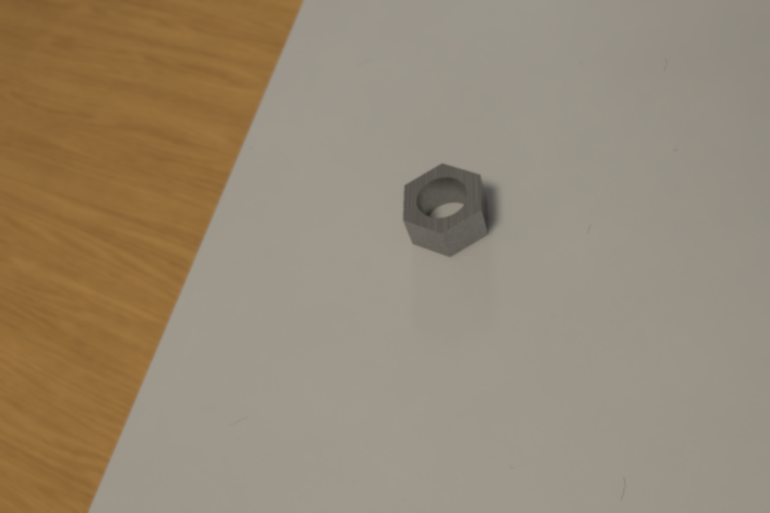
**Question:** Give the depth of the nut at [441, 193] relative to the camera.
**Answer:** approximately 227 millimeters

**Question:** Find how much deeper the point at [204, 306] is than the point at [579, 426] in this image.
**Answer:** approximately 45 millimeters

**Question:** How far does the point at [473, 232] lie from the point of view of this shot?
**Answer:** approximately 217 millimeters

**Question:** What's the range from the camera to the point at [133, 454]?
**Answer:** approximately 211 millimeters

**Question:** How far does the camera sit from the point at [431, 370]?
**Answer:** approximately 203 millimeters

